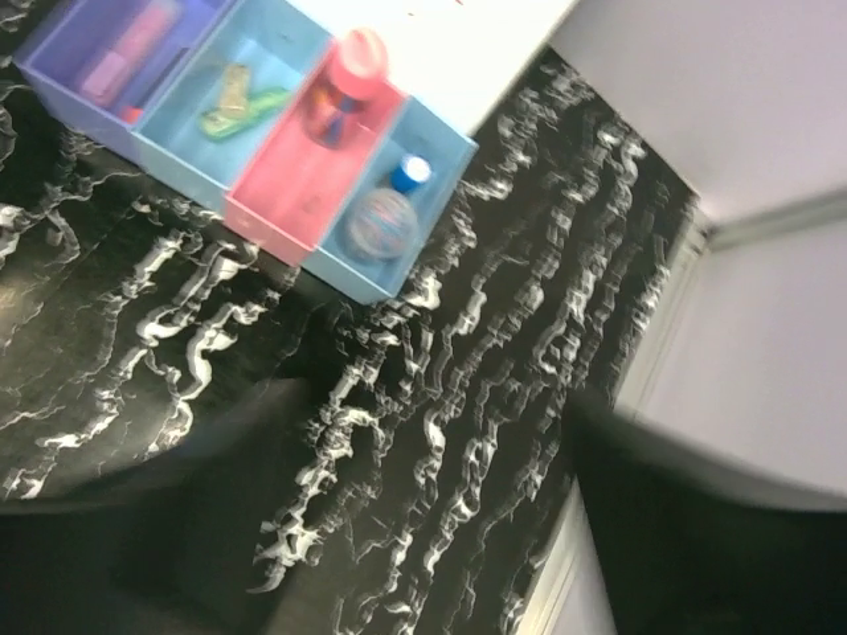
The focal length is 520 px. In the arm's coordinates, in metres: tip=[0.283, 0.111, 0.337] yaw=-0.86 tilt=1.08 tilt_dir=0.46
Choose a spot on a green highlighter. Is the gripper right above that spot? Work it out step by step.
Green highlighter: pixel (250, 115)
Going straight down, the gripper lands at: (272, 400)
Gap right in the picture: about -0.031 m
Gap up in the picture: about 0.247 m
Picture right, in the arm's axes = (cos(yaw), sin(yaw)) = (cos(-0.86), sin(-0.86)) = (0.652, -0.758)
Picture up, in the arm's axes = (-sin(yaw), cos(yaw)) = (0.758, 0.652)
Move = gap right * picture right + gap up * picture up = -0.031 * (0.652, -0.758) + 0.247 * (0.758, 0.652) = (0.167, 0.185) m
Target = tip + move = (0.283, 0.111) + (0.167, 0.185) = (0.450, 0.296) m
Distance to move = sqrt(0.167^2 + 0.185^2) = 0.249 m
Lined up (within 0.02 m)? 0.249 >= 0.02, so no
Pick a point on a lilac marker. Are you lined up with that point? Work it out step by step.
Lilac marker: pixel (126, 53)
Going straight down, the gripper lands at: (272, 400)
Gap right in the picture: about -0.128 m
Gap up in the picture: about 0.277 m
Picture right, in the arm's axes = (cos(yaw), sin(yaw)) = (cos(-0.86), sin(-0.86)) = (0.652, -0.758)
Picture up, in the arm's axes = (-sin(yaw), cos(yaw)) = (0.758, 0.652)
Move = gap right * picture right + gap up * picture up = -0.128 * (0.652, -0.758) + 0.277 * (0.758, 0.652) = (0.127, 0.278) m
Target = tip + move = (0.283, 0.111) + (0.127, 0.278) = (0.410, 0.389) m
Distance to move = sqrt(0.127^2 + 0.278^2) = 0.306 m
Lined up (within 0.02 m)? 0.306 >= 0.02, so no
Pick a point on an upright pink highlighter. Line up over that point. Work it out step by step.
Upright pink highlighter: pixel (347, 81)
Going straight down, the gripper lands at: (272, 400)
Gap right in the picture: about 0.029 m
Gap up in the picture: about 0.231 m
Picture right, in the arm's axes = (cos(yaw), sin(yaw)) = (cos(-0.86), sin(-0.86)) = (0.652, -0.758)
Picture up, in the arm's axes = (-sin(yaw), cos(yaw)) = (0.758, 0.652)
Move = gap right * picture right + gap up * picture up = 0.029 * (0.652, -0.758) + 0.231 * (0.758, 0.652) = (0.194, 0.129) m
Target = tip + move = (0.283, 0.111) + (0.194, 0.129) = (0.477, 0.240) m
Distance to move = sqrt(0.194^2 + 0.129^2) = 0.233 m
Lined up before the move (within 0.02 m)? 0.233 >= 0.02, so no
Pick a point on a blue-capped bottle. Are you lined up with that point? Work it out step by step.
Blue-capped bottle: pixel (414, 172)
Going straight down, the gripper lands at: (272, 400)
Gap right in the picture: about 0.102 m
Gap up in the picture: about 0.194 m
Picture right, in the arm's axes = (cos(yaw), sin(yaw)) = (cos(-0.86), sin(-0.86)) = (0.652, -0.758)
Picture up, in the arm's axes = (-sin(yaw), cos(yaw)) = (0.758, 0.652)
Move = gap right * picture right + gap up * picture up = 0.102 * (0.652, -0.758) + 0.194 * (0.758, 0.652) = (0.214, 0.049) m
Target = tip + move = (0.283, 0.111) + (0.214, 0.049) = (0.497, 0.160) m
Distance to move = sqrt(0.214^2 + 0.049^2) = 0.220 m
Lined up (within 0.02 m)? 0.220 >= 0.02, so no
